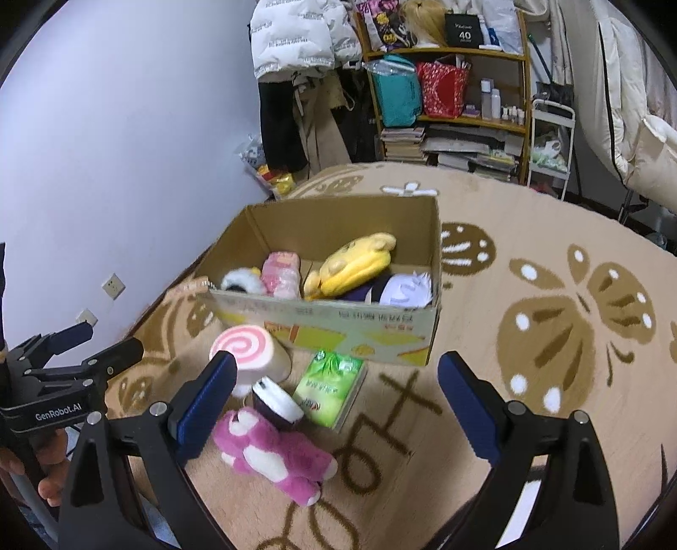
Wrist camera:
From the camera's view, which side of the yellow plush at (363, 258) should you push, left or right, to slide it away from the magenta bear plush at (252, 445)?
left
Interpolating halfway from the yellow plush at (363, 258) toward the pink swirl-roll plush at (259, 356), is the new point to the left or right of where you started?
left
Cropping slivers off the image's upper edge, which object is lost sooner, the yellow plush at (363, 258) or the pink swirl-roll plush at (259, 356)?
the yellow plush
